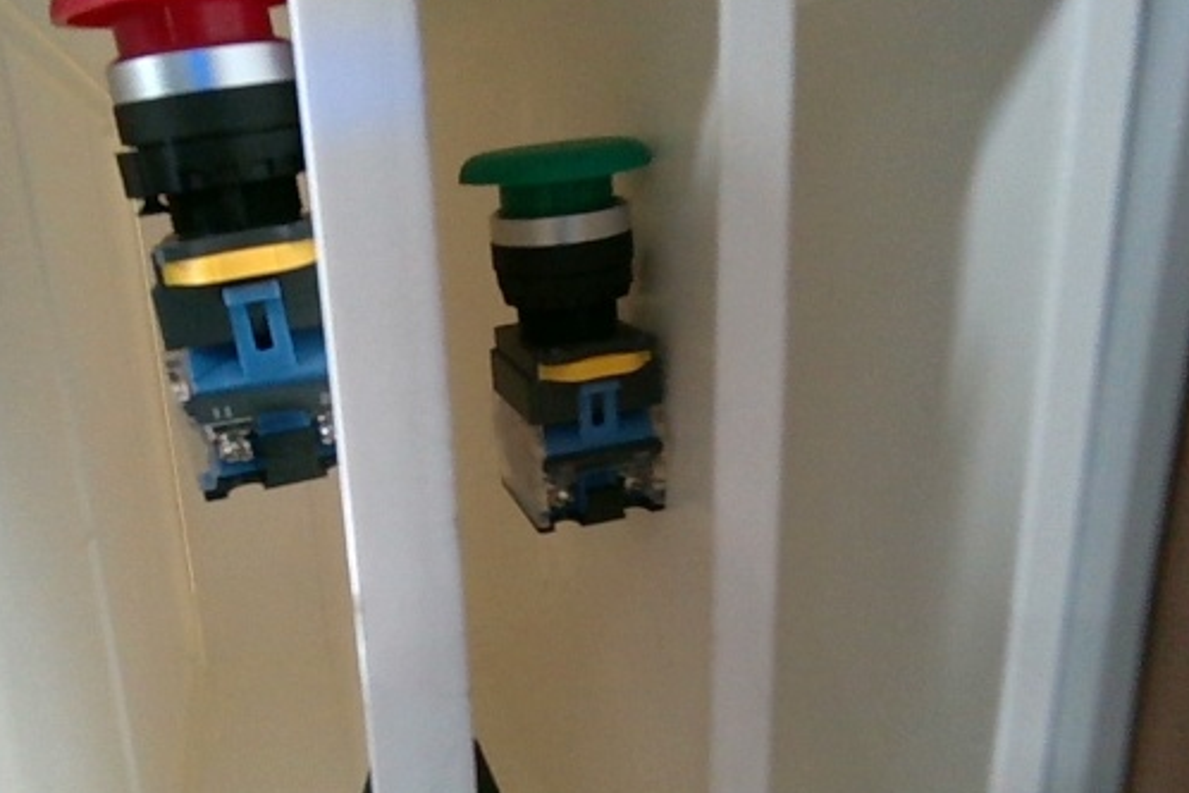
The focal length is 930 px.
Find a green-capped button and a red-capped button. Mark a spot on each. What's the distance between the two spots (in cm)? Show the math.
Green-capped button: pixel (545, 180), depth: about 17.7 cm
Red-capped button: pixel (180, 1), depth: about 13.3 cm
Difference in the image plane: about 5.7 cm
Depth difference = 17.7 - 13.3 = 4.4 cm
Total distance = sqrt(difference in the image plane^2 + depth difference^2) = sqrt(5.7^2 + 4.4^2) = 7.2 cm
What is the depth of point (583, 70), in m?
0.20
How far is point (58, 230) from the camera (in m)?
0.24
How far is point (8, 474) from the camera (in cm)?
17.1
